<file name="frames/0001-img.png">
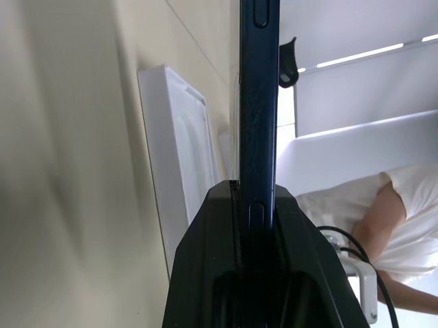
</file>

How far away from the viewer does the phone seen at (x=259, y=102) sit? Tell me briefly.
Around 6.7 centimetres.
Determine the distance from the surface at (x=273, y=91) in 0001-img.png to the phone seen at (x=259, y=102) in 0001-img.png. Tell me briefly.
Around 0.5 centimetres.
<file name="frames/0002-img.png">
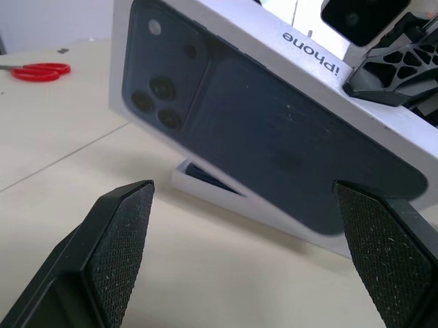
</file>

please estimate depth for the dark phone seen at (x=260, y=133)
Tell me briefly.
Looks like 14.6 centimetres.
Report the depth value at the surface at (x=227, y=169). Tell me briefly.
Roughly 17.3 centimetres.
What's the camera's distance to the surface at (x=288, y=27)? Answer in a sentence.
The camera is 13.4 centimetres from the surface at (x=288, y=27).
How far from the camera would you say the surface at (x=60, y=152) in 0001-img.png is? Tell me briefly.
Close to 11.4 centimetres.
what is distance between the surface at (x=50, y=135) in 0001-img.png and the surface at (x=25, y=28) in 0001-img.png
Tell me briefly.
Approximately 4.4 centimetres.
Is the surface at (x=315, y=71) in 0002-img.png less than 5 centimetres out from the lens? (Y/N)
N
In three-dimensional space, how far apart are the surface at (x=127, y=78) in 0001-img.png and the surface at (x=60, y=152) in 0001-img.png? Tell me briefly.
Approximately 8.7 centimetres.
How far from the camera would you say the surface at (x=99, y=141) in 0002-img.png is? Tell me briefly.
Somewhere near 30.7 centimetres.
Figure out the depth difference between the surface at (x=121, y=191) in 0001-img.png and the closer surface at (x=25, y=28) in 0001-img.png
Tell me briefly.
By about 4.3 centimetres.
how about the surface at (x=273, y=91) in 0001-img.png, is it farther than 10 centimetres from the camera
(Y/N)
N
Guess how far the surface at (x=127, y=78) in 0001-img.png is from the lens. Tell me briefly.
18.2 centimetres, roughly.
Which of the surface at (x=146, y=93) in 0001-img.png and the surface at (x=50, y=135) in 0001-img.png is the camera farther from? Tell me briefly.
the surface at (x=146, y=93) in 0001-img.png
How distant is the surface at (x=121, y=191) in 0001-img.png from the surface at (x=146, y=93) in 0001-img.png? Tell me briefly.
Roughly 7.4 centimetres.
